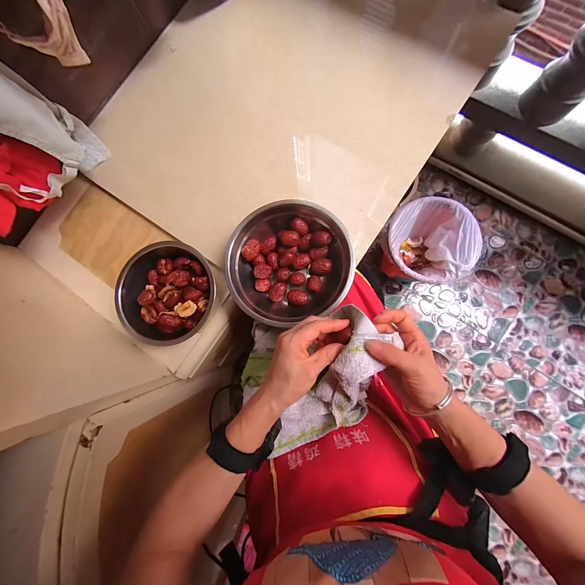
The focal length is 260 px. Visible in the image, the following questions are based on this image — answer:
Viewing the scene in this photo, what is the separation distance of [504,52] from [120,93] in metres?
0.841

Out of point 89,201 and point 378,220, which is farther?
point 89,201

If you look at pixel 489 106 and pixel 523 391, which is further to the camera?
pixel 523 391

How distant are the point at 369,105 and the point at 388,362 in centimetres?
49.1

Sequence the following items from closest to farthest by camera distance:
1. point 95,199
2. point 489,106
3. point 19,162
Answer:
point 19,162 → point 95,199 → point 489,106

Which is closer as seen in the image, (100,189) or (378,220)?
(378,220)

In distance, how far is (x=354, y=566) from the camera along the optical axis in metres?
0.205

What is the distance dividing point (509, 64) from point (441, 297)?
0.901 m

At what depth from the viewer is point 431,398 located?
263 mm

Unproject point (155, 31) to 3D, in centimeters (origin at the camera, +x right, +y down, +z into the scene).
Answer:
(-28.4, -54.3, 53.9)

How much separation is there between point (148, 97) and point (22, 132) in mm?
270

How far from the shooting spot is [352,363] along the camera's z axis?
11.05 inches

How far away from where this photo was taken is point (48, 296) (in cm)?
43.7

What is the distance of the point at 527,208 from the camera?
2.571 ft

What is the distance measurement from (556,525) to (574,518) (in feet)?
0.056

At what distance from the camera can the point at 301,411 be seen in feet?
1.233

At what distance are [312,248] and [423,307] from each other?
558 millimetres

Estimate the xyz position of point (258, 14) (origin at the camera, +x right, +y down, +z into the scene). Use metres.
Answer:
(-0.072, -0.593, 0.552)

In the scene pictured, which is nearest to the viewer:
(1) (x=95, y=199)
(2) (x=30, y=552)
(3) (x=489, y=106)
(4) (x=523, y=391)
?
(2) (x=30, y=552)

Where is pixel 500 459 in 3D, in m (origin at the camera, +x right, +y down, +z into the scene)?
(0.208, 0.167, 0.259)

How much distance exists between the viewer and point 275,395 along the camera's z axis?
28.6 centimetres

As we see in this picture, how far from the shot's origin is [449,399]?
10.61 inches

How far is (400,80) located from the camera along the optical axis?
0.530m
